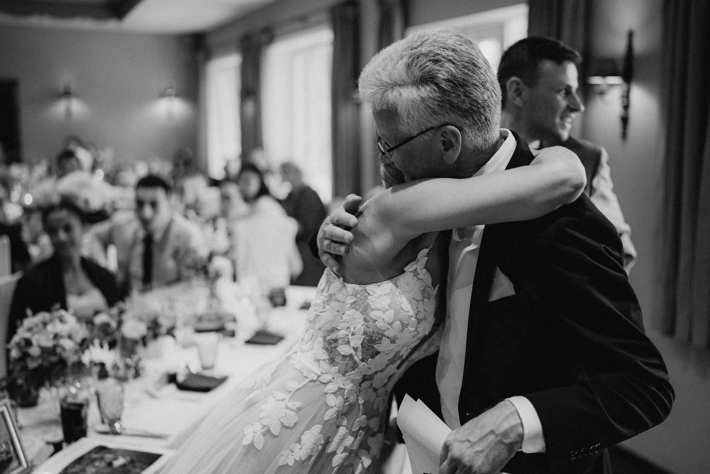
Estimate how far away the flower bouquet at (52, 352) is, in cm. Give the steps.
Edges: (29, 310), (29, 406)
Actual size ≈ 29.1 cm
Size in pixels = 406 - 310 = 96 px
Focal length ≈ 600 px
Distance = focal length * actual size / size in pixels = 600 * 29.1 / 96 = 181.9 cm
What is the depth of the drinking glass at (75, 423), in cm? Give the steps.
Edges: (67, 399), (67, 443)
Actual size ≈ 12.6 cm
Size in pixels = 443 - 399 = 44 px
Distance = focal length * actual size / size in pixels = 600 * 12.6 / 44 = 171.8 cm
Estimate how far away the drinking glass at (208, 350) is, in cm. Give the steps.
Edges: (206, 332), (209, 369)
Actual size ≈ 13.9 cm
Size in pixels = sqrt((209 - 206)^2 + (369 - 332)^2) = 37 px
Distance = focal length * actual size / size in pixels = 600 * 13.9 / 37 = 225.4 cm
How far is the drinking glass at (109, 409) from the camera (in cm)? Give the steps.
Edges: (112, 378), (112, 433)
Actual size ≈ 16.4 cm
Size in pixels = 433 - 378 = 55 px
Distance = focal length * actual size / size in pixels = 600 * 16.4 / 55 = 178.9 cm
